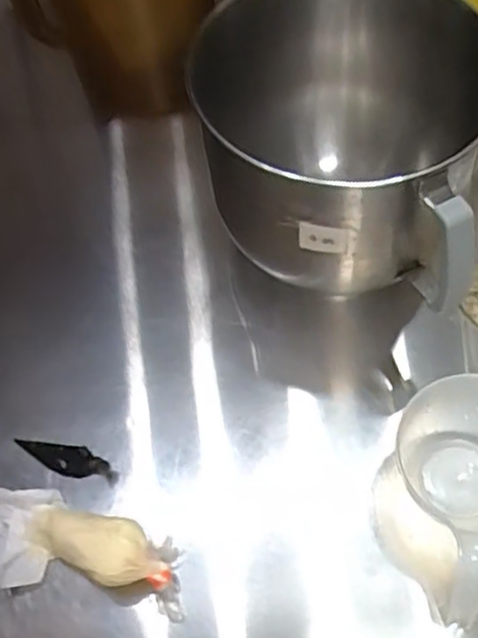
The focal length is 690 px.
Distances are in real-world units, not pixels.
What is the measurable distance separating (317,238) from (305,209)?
3.0 cm

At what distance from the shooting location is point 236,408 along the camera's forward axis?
615mm

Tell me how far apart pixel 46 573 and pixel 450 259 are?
1.288 feet

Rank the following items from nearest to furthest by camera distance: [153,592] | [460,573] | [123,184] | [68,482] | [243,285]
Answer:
[460,573] → [153,592] → [68,482] → [243,285] → [123,184]

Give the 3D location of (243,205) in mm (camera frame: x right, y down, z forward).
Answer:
(5, -86, 544)

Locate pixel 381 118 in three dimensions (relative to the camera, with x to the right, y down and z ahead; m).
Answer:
(0.123, -0.170, 0.595)

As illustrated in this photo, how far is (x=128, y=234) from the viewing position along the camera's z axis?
716 mm

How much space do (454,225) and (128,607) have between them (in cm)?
37.6

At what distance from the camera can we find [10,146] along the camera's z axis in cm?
131.4

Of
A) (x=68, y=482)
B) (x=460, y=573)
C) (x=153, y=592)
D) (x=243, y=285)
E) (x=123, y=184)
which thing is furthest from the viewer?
(x=123, y=184)

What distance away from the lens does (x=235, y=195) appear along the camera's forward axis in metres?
0.541

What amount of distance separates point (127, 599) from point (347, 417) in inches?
9.27

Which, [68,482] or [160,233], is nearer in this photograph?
[68,482]

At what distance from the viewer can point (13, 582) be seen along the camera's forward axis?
53.8 centimetres

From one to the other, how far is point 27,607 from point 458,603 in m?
0.335

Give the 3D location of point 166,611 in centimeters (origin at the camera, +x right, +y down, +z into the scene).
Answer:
(-5.6, 22.8, 52.6)

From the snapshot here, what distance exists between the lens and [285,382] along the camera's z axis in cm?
62.2

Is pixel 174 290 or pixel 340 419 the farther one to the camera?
pixel 174 290

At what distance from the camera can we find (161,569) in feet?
1.720

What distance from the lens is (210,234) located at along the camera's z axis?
2.324 feet

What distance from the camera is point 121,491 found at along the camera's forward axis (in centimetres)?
58.4

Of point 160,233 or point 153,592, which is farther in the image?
point 160,233

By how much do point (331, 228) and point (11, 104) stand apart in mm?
900
